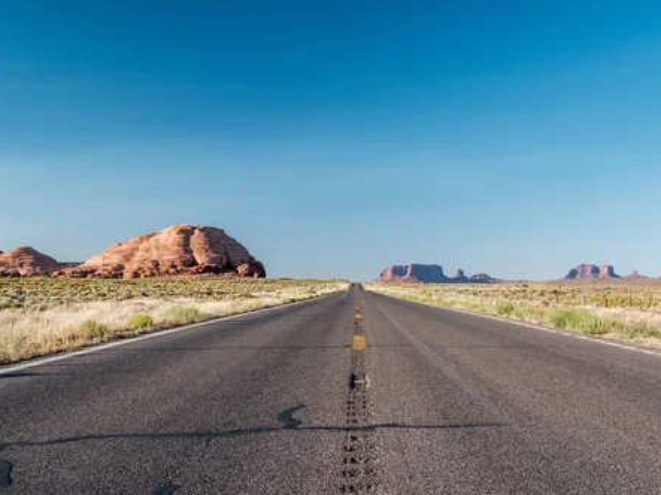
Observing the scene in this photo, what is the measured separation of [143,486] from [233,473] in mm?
518

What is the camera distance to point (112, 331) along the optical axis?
12.7m

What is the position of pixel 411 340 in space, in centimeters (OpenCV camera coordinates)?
(175, 203, 1122)

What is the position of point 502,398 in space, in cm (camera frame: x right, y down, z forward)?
(178, 158, 531)

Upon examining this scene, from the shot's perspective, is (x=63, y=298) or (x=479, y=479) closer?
(x=479, y=479)

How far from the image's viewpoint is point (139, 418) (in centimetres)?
466

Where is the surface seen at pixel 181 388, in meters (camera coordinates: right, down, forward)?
(-1.70, 1.62, 6.05)

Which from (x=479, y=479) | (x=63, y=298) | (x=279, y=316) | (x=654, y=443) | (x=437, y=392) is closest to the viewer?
(x=479, y=479)

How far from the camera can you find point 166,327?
49.9 feet

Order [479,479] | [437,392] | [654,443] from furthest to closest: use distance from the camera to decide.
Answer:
1. [437,392]
2. [654,443]
3. [479,479]

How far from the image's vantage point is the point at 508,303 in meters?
22.8

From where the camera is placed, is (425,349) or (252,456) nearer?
(252,456)

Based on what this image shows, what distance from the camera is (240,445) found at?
386 cm

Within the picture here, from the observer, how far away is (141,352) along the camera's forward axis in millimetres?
9276

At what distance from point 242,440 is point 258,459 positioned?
0.49m

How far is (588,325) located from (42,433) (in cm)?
1282

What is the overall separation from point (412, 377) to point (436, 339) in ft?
16.2

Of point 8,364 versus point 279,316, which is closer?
point 8,364

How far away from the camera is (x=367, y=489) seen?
2.97 metres

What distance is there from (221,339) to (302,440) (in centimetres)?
803

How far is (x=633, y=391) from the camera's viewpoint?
5614 mm

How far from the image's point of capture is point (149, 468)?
3337 millimetres

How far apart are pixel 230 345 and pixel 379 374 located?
4.39 m
